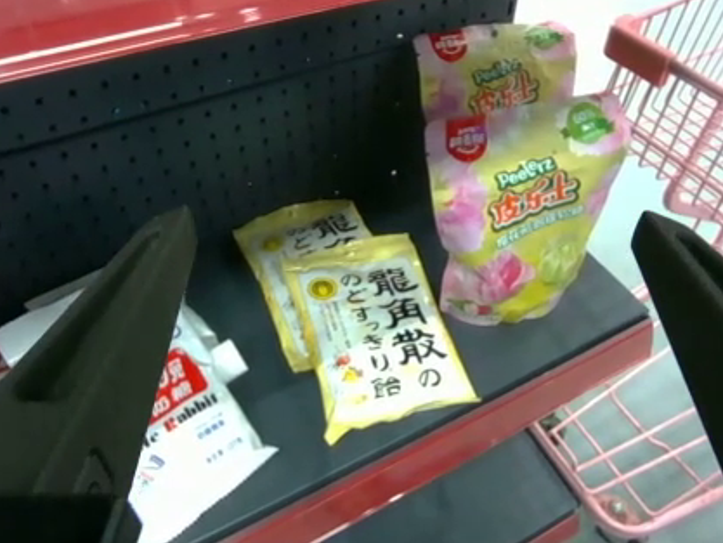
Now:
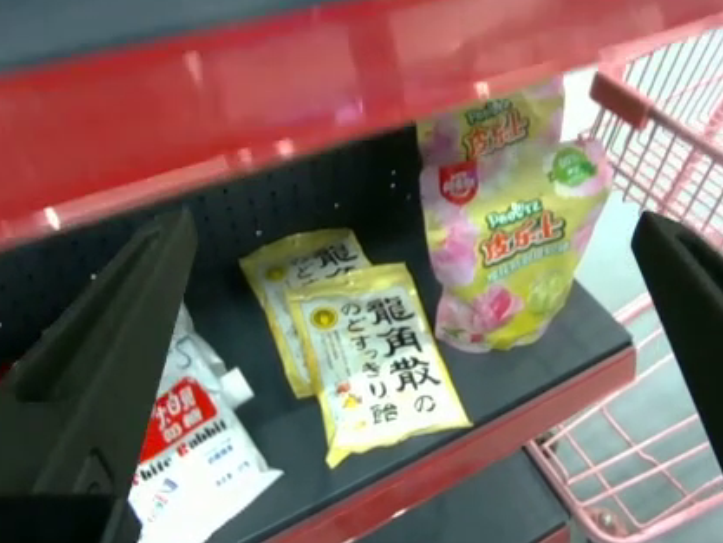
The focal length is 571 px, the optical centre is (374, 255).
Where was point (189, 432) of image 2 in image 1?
[178, 406]
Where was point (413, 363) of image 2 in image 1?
[417, 335]
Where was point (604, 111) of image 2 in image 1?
[619, 72]
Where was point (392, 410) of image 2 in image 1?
[395, 384]
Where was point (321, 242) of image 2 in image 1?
[320, 212]
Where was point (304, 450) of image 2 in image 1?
[301, 425]
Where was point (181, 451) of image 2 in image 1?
[168, 426]
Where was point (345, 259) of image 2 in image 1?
[345, 229]
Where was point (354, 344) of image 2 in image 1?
[355, 315]
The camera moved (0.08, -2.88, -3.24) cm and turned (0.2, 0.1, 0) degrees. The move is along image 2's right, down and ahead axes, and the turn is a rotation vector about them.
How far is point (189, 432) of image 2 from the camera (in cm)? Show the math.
Match in image 1: (178, 406)
Lens distortion: small
Without the rotation = (178, 406) rotated by (-0.2, -0.1, 0) degrees = (177, 408)
Parallax in y = 408 - 432 = -24 px
Pixels from centre = 408 - 255 = 153 px
Depth = (focal length × move down - pixels from centre × move ahead) / parallax = (571 × (-2.88) - 153 × (-3.24)) / (-24) = (-1644.48 - (-495.72)) / (-24) = -1148.76 / (-24) = 47.9 cm
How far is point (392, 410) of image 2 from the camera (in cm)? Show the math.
Match in image 1: (395, 384)
Lens distortion: small
Without the rotation = (395, 384) rotated by (-0.2, -0.1, 0) degrees = (394, 386)
Parallax in y = 386 - 410 = -24 px
Pixels from centre = 386 - 255 = 131 px
Depth = (focal length × move down - pixels from centre × move ahead) / parallax = (571 × (-2.88) - 131 × (-3.24)) / (-24) = (-1644.48 - (-424.44)) / (-24) = -1220.04 / (-24) = 50.8 cm
